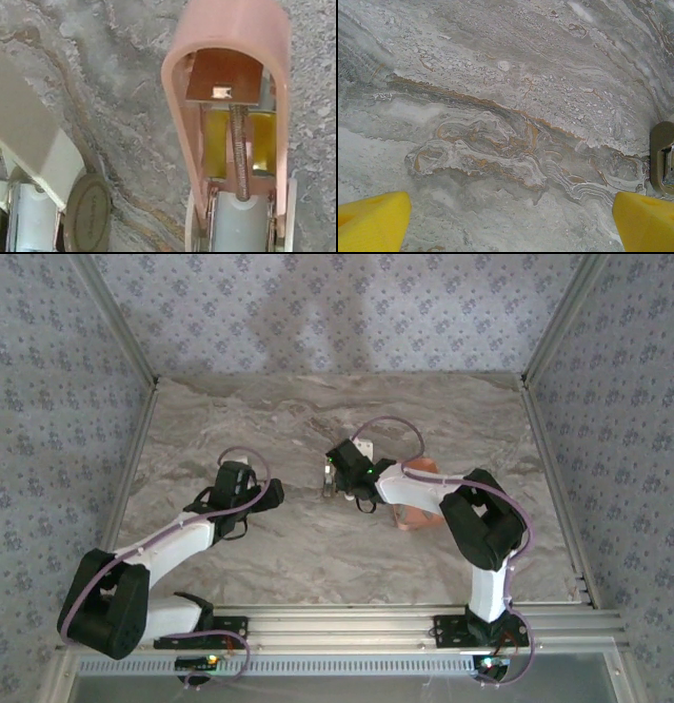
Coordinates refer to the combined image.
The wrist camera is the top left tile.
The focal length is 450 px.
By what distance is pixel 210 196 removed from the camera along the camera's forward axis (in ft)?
0.364

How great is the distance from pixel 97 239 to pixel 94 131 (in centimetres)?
3.5

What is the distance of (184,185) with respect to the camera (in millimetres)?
140

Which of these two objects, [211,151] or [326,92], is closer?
[211,151]

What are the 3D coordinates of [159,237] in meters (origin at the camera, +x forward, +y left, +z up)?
(0.140, 0.002, -0.035)

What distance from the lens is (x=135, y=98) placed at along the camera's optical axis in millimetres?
148

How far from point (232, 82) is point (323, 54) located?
0.067m

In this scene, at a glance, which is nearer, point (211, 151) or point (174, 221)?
point (211, 151)

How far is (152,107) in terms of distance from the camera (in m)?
0.146

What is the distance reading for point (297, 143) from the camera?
132mm

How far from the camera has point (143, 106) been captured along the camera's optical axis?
14.7cm

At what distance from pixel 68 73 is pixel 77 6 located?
24mm

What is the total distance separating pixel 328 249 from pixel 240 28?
8.3cm

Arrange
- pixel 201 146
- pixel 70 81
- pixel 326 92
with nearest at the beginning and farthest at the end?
1. pixel 201 146
2. pixel 326 92
3. pixel 70 81

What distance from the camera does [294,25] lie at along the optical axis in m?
0.137

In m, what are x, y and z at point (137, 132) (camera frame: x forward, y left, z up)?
(0.146, 0.009, -0.002)

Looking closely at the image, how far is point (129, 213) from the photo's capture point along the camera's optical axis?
0.471ft
